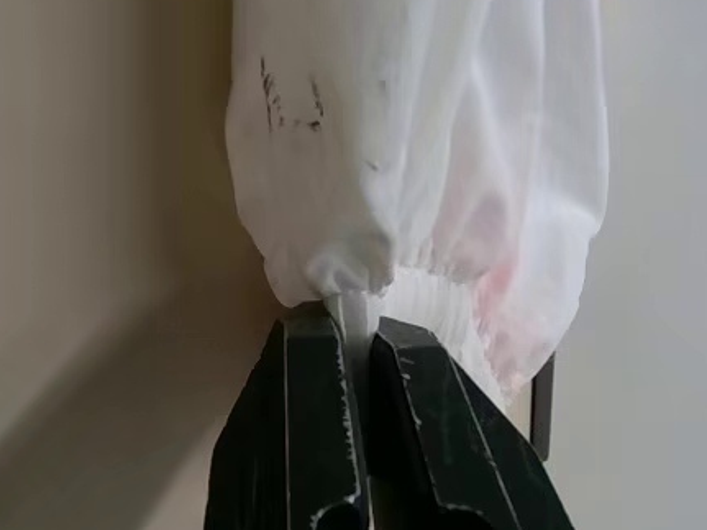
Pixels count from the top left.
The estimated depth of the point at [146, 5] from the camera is 0.087 meters.
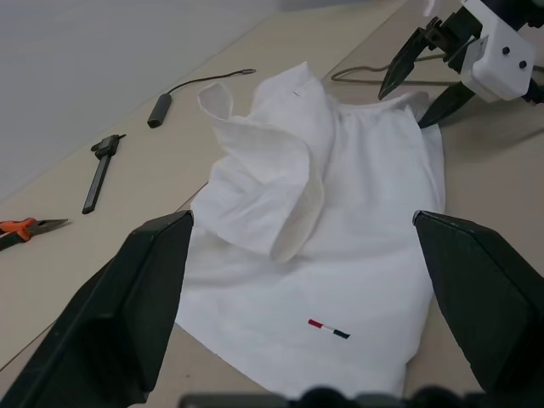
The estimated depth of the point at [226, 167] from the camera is 0.371 meters.
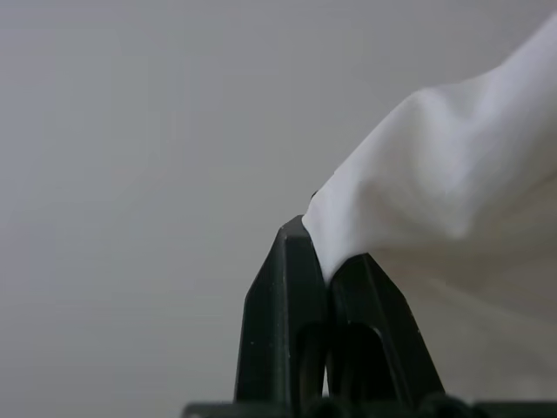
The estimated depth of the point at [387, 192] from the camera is 0.078 meters.
